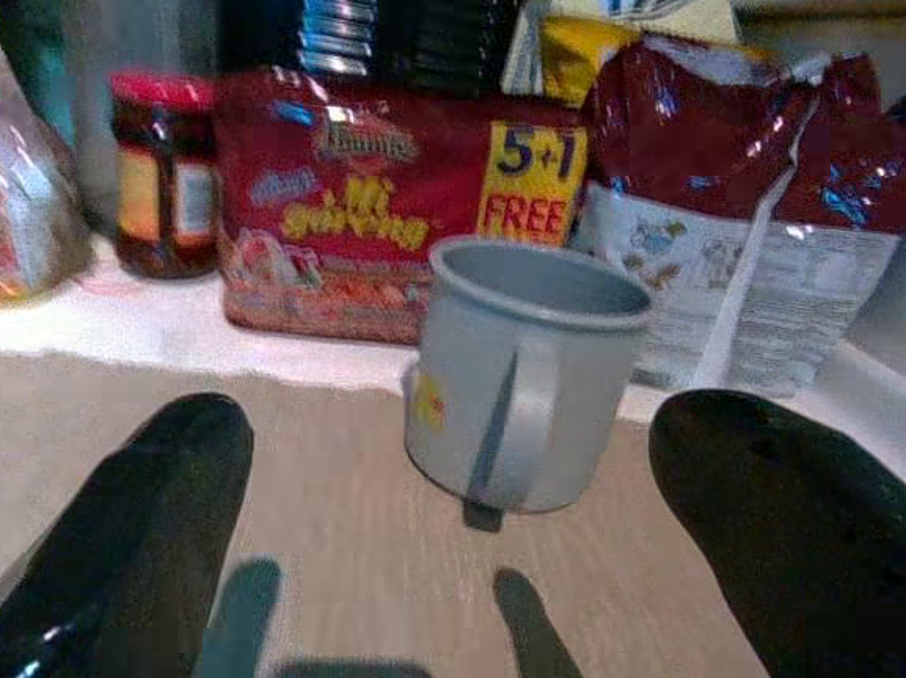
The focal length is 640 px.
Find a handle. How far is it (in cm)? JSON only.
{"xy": [520, 379], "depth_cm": 18.7}
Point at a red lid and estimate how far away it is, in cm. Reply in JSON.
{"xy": [165, 90], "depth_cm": 32.8}
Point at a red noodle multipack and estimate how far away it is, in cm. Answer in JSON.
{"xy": [387, 198], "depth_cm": 30.1}
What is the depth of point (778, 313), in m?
0.322
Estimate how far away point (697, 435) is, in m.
0.090
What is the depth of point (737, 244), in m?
0.302
